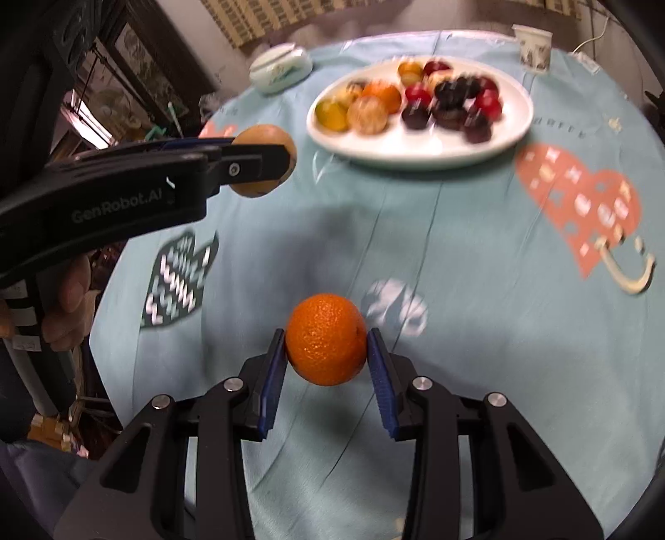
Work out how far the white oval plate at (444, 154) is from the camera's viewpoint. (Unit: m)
Approximately 0.157 m
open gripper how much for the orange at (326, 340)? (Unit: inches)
Approximately 1.4 in
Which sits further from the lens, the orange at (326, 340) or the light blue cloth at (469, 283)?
The light blue cloth
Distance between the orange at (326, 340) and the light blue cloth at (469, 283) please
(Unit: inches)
Approximately 4.2 in
